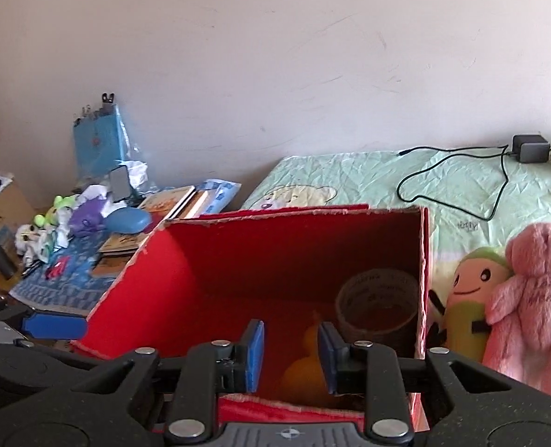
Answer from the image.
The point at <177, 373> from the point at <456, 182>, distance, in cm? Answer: 46.1
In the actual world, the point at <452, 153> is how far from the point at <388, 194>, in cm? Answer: 16.0
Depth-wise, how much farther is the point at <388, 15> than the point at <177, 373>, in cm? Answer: 40.4
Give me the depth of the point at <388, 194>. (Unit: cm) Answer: 46.4
